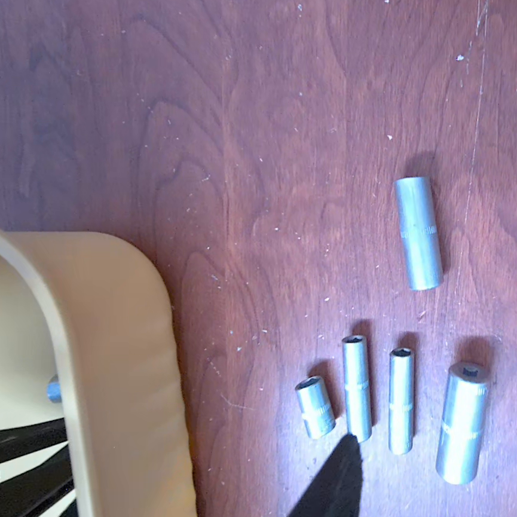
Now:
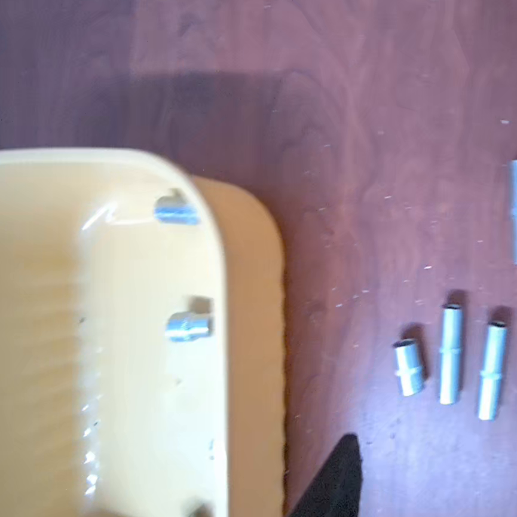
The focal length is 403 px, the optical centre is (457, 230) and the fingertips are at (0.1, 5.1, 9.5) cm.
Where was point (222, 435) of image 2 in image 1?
[89, 507]
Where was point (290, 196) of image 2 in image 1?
[173, 238]
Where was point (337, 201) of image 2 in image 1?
[224, 237]
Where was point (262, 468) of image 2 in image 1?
out of view
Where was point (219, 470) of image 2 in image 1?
out of view
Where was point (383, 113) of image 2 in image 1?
[261, 138]
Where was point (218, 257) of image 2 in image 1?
[60, 328]
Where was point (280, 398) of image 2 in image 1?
[184, 454]
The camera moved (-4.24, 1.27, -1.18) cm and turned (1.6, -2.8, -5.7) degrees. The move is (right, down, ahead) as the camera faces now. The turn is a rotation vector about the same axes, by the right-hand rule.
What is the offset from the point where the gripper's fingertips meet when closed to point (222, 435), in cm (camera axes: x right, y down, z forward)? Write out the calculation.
Same point in image 1: (89, 507)
Lens distortion: small
With the camera's turn undone = (89, 507) rotated by (-1.6, 2.8, 5.7) degrees = (92, 475)
Shift in x = 92 - 222 = -130 px
Pixels from centre = 92 - 457 = -365 px
Depth = (focal length * move right - pixels from centre * move ahead) / shift = (403 * (-4.24) - (-365) * (-1.18)) / (-130) = (-1708.72 - 430.7) / (-130) = -2139.42 / (-130) = 16.5 cm
Right of the camera ≈ -9.6 cm
Down from the camera ≈ 7.9 cm
From the fingertips = (right, down, depth) - fingertips = (-9.6, 7.9, 16.5) - (0.1, 5.1, 9.5) = (-9.7, 2.8, 7.0) cm
Between the fingers? no
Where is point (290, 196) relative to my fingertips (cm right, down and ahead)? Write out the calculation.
Same point in image 1: (173, 238)
Lens distortion: small
With the camera's turn undone = (173, 238) rotated by (-1.6, 2.8, 5.7) degrees = (202, 222)
Shift in x = 202 - 290 = -88 px
Pixels from centre = 202 - 457 = -255 px
Depth = (focal length * move right - pixels from centre * move ahead) / shift = (403 * (-4.24) - (-255) * (-1.18)) / (-88) = (-1708.72 - 300.9) / (-88) = -2009.62 / (-88) = 22.8 cm
Right of the camera ≈ -9.4 cm
Down from the camera ≈ -1.7 cm
From the fingertips = (right, down, depth) - fingertips = (-9.4, -1.7, 22.8) - (0.1, 5.1, 9.5) = (-9.5, -6.8, 13.3) cm
Between the fingers? no
